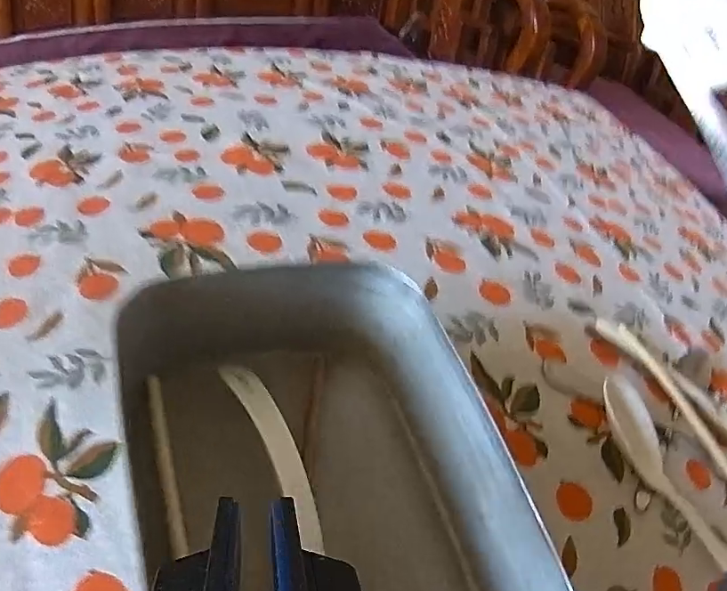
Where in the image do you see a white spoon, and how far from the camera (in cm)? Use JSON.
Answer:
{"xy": [286, 449], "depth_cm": 21.4}

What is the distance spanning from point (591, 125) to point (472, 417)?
608mm

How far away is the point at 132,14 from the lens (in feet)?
3.358

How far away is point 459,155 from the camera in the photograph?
0.468 m

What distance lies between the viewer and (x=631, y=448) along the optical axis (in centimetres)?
24.7

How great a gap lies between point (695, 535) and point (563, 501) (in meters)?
0.090

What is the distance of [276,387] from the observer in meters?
0.237

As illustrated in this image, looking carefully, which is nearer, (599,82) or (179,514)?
(179,514)

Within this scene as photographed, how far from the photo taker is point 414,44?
3.604ft

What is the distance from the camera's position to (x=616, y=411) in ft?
0.831

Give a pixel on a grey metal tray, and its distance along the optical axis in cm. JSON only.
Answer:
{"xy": [448, 396], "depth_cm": 20.7}

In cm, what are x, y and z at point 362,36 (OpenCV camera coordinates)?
(1.9, -55.3, 108.2)

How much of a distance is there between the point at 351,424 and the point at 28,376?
149mm

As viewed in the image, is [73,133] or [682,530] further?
[73,133]

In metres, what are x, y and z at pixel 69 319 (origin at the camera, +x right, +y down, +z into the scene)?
(-0.143, 0.009, 0.242)

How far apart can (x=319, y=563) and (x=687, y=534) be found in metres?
0.240

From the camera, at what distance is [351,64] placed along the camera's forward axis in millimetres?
604

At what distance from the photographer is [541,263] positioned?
36.9 cm

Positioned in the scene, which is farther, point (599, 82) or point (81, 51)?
point (599, 82)
